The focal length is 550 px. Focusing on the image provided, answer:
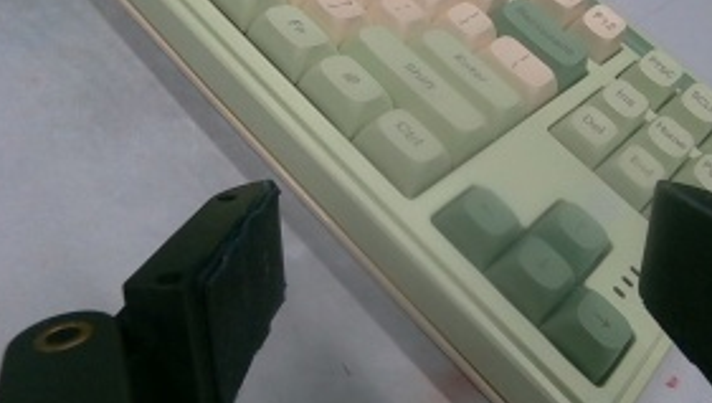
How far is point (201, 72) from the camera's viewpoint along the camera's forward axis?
16.9 centimetres

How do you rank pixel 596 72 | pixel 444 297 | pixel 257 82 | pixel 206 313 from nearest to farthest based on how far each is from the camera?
pixel 206 313
pixel 444 297
pixel 257 82
pixel 596 72

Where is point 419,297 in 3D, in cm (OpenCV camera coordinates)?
(1.7, 2.5, 14.0)

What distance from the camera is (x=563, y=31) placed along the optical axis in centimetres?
18.6

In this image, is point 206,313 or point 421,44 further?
point 421,44

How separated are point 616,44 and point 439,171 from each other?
0.101 m

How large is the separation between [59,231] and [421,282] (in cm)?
8.7

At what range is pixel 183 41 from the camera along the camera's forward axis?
16.8 cm

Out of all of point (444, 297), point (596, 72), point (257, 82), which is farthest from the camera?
point (596, 72)

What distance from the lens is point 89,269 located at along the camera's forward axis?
5.33 inches

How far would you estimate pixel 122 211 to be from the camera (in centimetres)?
14.6

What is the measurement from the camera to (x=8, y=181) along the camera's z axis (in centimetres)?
14.3

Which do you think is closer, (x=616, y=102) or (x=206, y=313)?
(x=206, y=313)

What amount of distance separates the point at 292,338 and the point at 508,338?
0.052 meters

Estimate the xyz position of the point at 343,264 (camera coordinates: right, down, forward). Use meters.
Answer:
(-0.003, 0.017, 0.152)

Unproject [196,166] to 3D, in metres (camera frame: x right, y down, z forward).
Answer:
(-0.044, -0.010, 0.159)

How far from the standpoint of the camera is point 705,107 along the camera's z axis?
0.178 meters

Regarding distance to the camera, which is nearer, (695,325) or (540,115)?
(695,325)

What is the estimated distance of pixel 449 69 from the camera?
0.545ft

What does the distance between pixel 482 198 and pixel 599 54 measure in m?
0.092

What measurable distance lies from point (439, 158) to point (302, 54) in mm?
48

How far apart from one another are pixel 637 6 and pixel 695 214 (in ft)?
0.874

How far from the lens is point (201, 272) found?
0.072 meters
